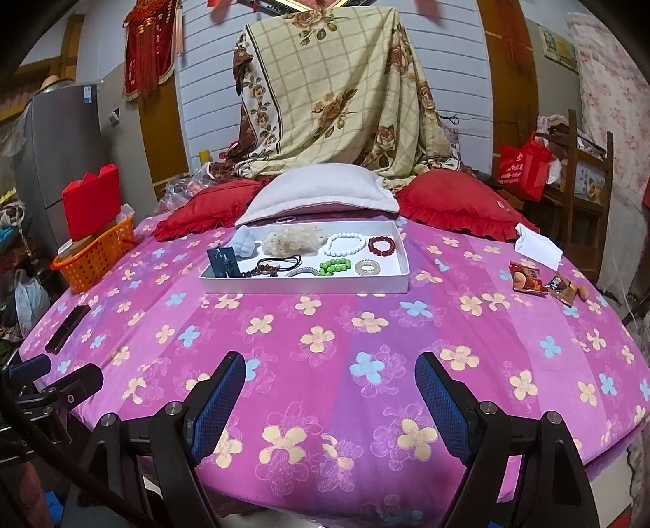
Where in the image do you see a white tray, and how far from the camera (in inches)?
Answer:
(304, 285), 14.4 inches
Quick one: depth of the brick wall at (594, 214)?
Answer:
not found
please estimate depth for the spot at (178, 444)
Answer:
1.9 inches
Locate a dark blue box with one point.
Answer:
(223, 262)
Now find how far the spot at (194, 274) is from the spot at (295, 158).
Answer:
31.8 inches
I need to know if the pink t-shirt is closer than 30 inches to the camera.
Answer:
not in the image
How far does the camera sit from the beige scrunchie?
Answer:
18.1 inches
